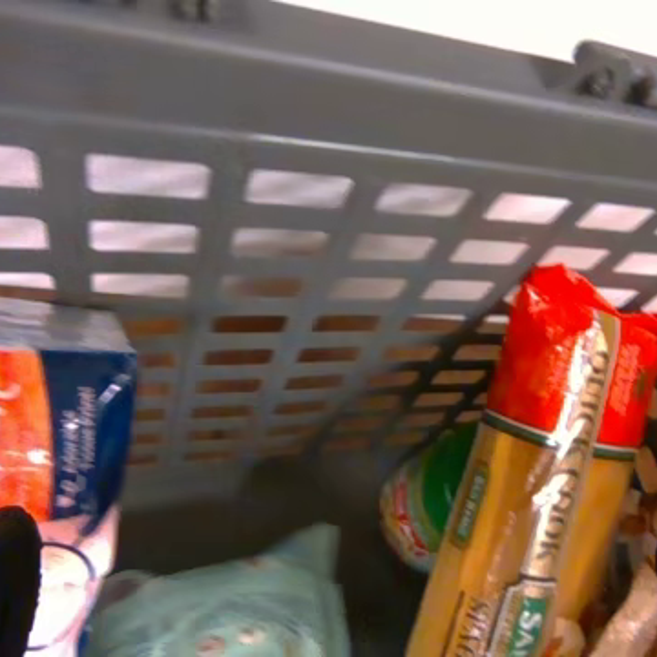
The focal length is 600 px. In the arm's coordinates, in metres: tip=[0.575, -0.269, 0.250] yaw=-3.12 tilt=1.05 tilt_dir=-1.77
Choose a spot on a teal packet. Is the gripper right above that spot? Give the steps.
Teal packet: pixel (250, 608)
Going straight down, the gripper lands at: (212, 628)
Offset right in the image ≈ 0.015 m
Offset up in the image ≈ 0.009 m
Image right, in the arm's axes = (cos(yaw), sin(yaw)) = (cos(-3.12), sin(-3.12)) = (-1.000, -0.022)
Image up, in the arm's axes = (-sin(yaw), cos(yaw)) = (0.022, -1.000)
Move = offset right × image right + offset up × image up = 0.015 × (-1.000, -0.022) + 0.009 × (0.022, -1.000) = (-0.015, -0.009) m
Target = tip + move = (0.575, -0.269) + (-0.015, -0.009) = (0.560, -0.278) m
Distance to move = √((-0.015)² + (-0.009)²) = 0.017 m
Lined up (within 0.02 m)? 0.017 < 0.02, so yes
